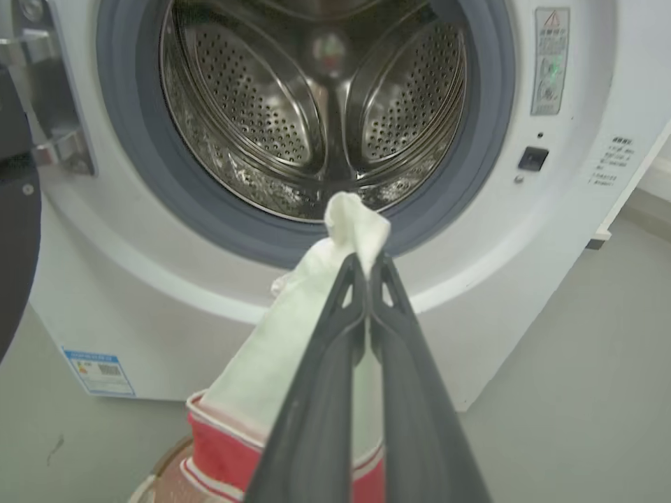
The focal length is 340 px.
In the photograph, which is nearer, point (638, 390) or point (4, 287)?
point (4, 287)

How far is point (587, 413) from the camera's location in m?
0.616

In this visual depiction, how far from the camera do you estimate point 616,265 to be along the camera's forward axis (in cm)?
101.6

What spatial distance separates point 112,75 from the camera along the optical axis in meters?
0.280

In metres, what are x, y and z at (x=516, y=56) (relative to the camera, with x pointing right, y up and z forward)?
(0.143, 0.156, 0.252)

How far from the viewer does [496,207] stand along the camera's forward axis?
0.337 meters

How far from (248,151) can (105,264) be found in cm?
40.1

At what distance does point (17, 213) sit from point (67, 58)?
0.126m

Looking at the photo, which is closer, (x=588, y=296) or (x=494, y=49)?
(x=494, y=49)

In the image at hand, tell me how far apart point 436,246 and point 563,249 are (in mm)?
136

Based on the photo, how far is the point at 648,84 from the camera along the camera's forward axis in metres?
0.236

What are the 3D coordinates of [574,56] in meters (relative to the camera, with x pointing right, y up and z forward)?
(0.190, 0.156, 0.245)

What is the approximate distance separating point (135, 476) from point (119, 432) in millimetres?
75

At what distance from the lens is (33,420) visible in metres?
0.546

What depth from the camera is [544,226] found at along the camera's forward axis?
0.326 metres

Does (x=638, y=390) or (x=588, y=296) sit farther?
(x=588, y=296)

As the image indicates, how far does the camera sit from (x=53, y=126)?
0.297 meters

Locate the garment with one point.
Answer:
(279,363)
